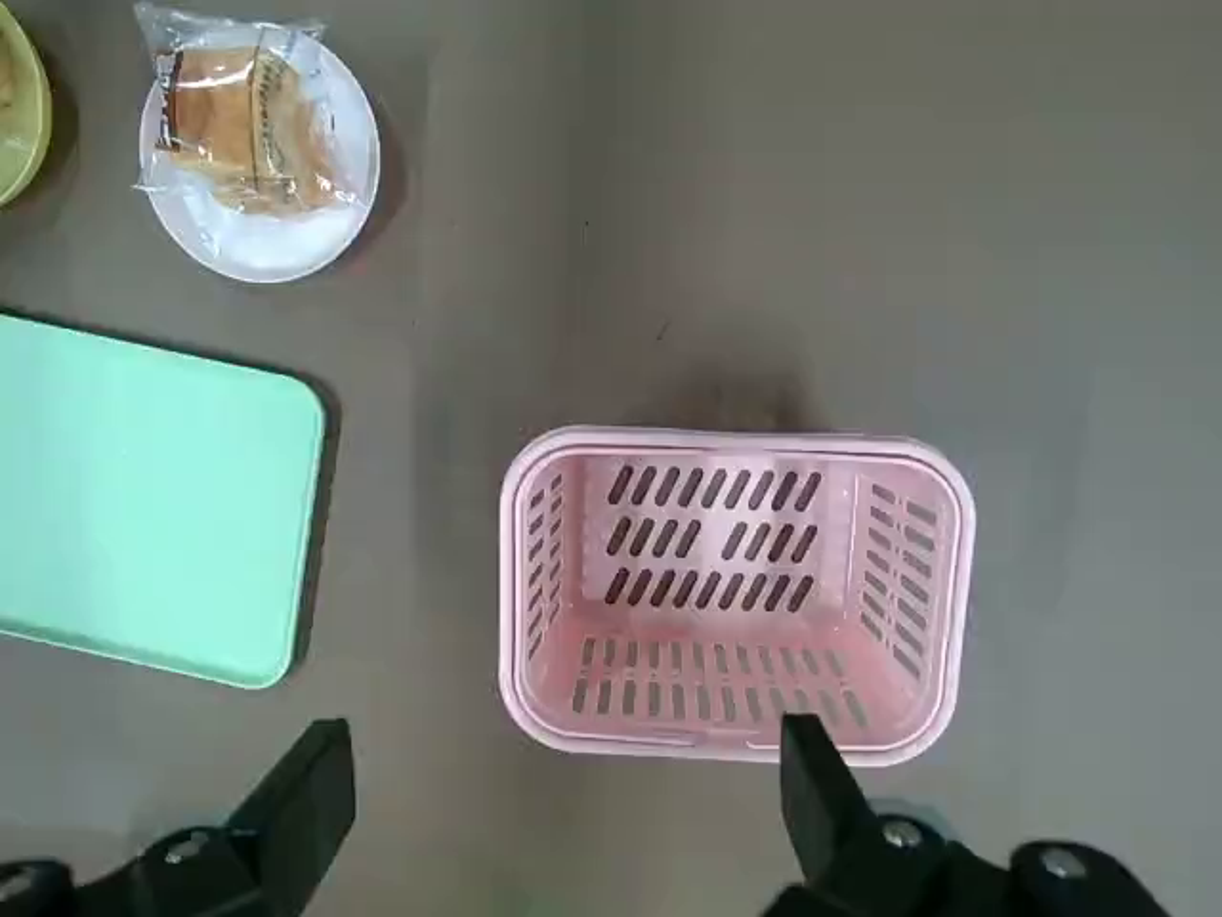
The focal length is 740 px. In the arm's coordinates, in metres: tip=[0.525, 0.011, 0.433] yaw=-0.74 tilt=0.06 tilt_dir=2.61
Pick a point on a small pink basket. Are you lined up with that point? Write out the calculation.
Small pink basket: pixel (707, 583)
Where the gripper would land: (637, 461)
Offset right in the image: about 0.055 m
Offset up in the image: about -0.099 m
Image right, in the arm's axes = (cos(yaw), sin(yaw)) = (cos(-0.74), sin(-0.74)) = (0.738, -0.674)
Image up, in the arm's axes = (-sin(yaw), cos(yaw)) = (0.674, 0.738)
Move = offset right * image right + offset up * image up = 0.055 * (0.738, -0.674) + (-0.099) * (0.674, 0.738) = (-0.026, -0.110) m
Target = tip + move = (0.525, 0.011) + (-0.026, -0.110) = (0.499, -0.099) m
Length of the move = sqrt((-0.026)^2 + (-0.110)^2) = 0.113 m
Lined up (within 0.02 m)? 0.113 >= 0.02, so no
